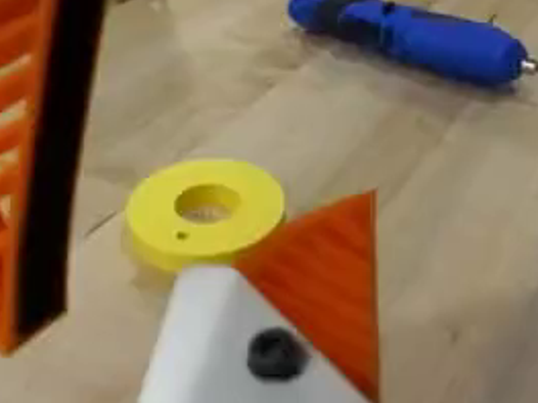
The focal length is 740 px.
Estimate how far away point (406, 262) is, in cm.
41.7
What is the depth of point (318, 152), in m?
0.500
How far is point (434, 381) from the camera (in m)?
0.352
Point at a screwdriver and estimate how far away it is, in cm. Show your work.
Location: (467, 50)
Opposite edges: (412, 64), (425, 10)
Span in pixels = √((425 - 412)² + (64 - 10)²) = 56 px
Actual span ≈ 4.4 cm
Distance from the camera = focal length · actual span / span in pixels = 740 · 4.4 / 56 = 58.1 cm
